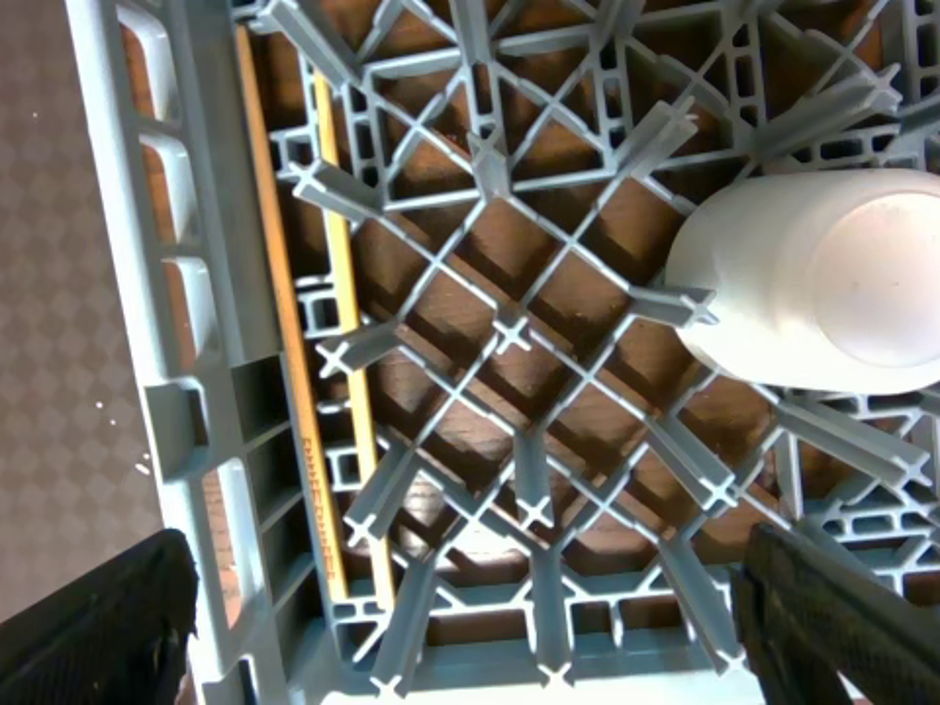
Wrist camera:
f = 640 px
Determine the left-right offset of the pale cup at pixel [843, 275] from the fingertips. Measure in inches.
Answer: That's 3.8 inches right.
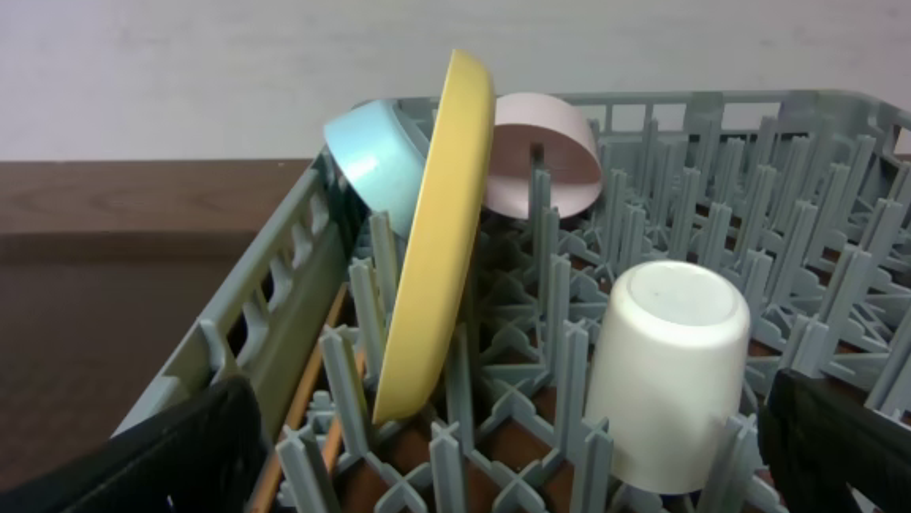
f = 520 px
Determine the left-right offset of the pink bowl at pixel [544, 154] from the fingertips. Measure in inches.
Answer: That's 1.2 inches right.
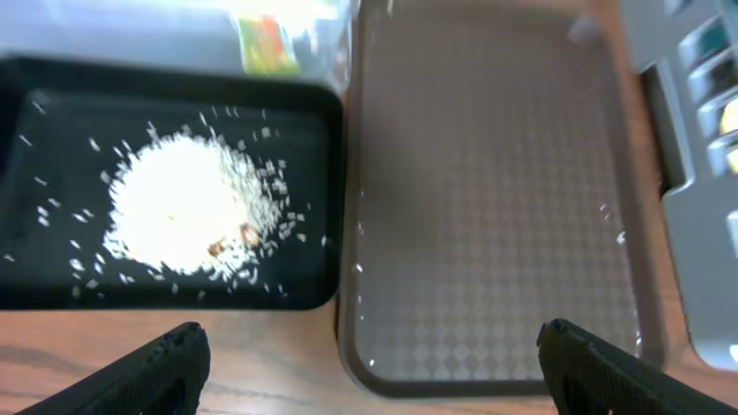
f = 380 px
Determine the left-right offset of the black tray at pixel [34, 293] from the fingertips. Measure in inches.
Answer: That's 9.7 inches left.
